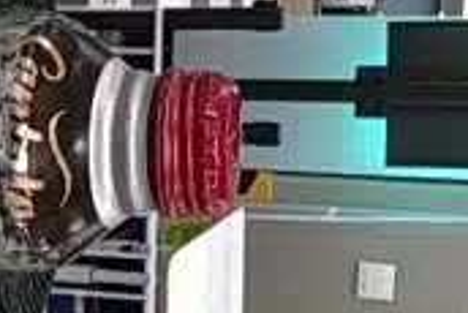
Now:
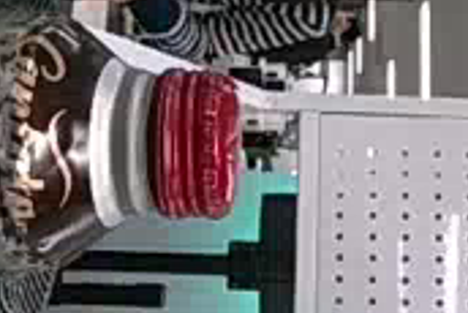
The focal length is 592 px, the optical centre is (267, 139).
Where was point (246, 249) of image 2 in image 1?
[376, 74]
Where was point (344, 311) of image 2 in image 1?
out of view
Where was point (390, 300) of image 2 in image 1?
out of view
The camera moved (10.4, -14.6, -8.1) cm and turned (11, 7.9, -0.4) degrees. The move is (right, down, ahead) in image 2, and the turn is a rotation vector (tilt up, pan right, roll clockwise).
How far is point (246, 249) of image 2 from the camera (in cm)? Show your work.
Match in image 1: (376, 74)
Lens distortion: small
Without the rotation = (376, 74) rotated by (-11, -7.9, 0.4) degrees = (293, 189)
Shift in y = 189 − 249 = -60 px
Pixels from centre = 189 − 139 = 50 px
Depth = (focal length × move down − pixels from centre × move ahead) / shift = (592 × (-14.6) − 50 × (-8.1)) / (-60) = (-8643.2 − (-405)) / (-60) = -8238.2 / (-60) = 137.3 cm
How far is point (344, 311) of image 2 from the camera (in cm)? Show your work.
Match in image 1: out of view, so can't triangulate
Depth by eye ≈ 43.7 cm
